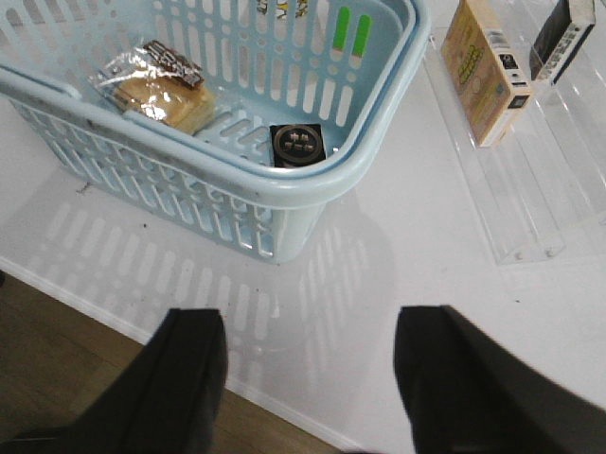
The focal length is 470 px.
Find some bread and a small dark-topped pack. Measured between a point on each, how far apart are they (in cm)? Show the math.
Bread: pixel (155, 90), depth: about 45.6 cm
Small dark-topped pack: pixel (298, 145), depth: about 46.5 cm
Difference across the image: about 14.8 cm
Depth difference = 46.5 - 45.6 = 0.9 cm
Distance = sqrt(difference across the image^2 + depth difference^2) = sqrt(14.8^2 + 0.9^2) = 14.8 cm
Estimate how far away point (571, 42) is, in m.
0.432
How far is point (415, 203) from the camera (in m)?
0.483
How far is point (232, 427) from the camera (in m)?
1.045
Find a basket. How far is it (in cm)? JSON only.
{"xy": [370, 157], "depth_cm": 28.4}
